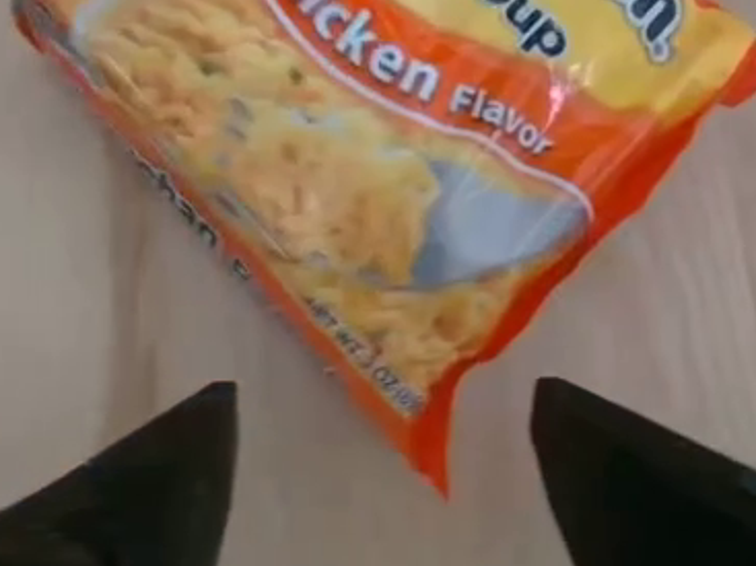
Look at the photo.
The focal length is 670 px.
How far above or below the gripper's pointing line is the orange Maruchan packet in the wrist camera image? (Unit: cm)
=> Around 5 cm up, I think.
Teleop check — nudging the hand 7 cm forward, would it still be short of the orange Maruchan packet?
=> no
